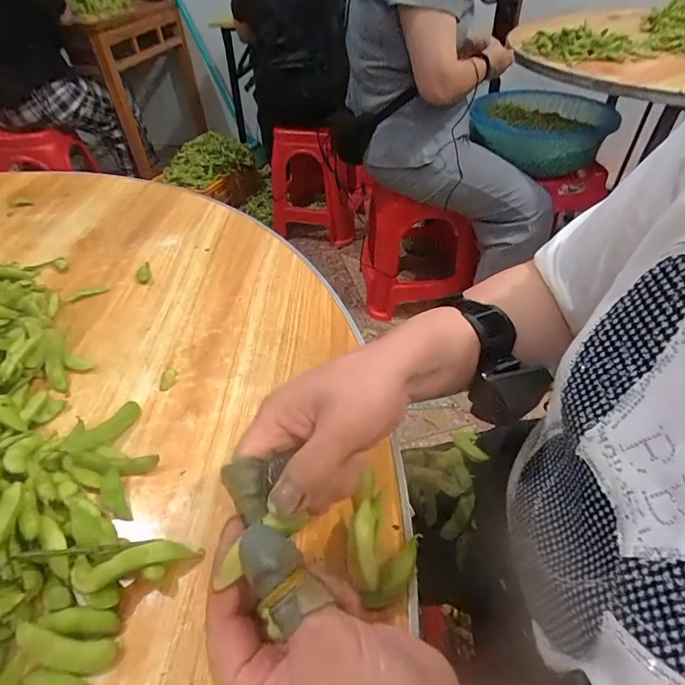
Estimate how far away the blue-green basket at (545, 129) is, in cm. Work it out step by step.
Edges: (470, 125), (620, 125)
Actual size ≈ 45.1 cm
Size in pixels = 620 − 470 = 150 px
Focal length ≈ 420 px
Depth = focal length × actual size ÷ size in pixels = 420 × 45.1 ÷ 150 = 126.3 cm
